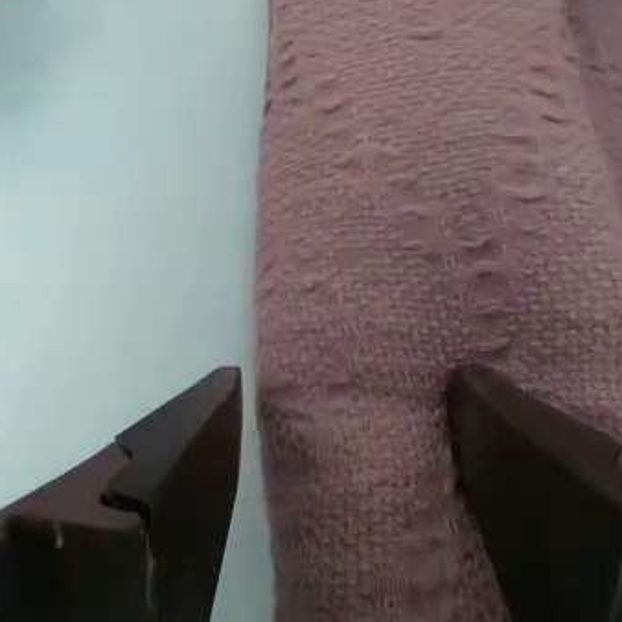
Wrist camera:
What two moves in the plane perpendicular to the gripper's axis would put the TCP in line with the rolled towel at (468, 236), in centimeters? It's 2.5 centimeters to the right and 2.5 centimeters up.
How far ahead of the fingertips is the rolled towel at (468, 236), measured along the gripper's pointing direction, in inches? 0.6 inches or so.
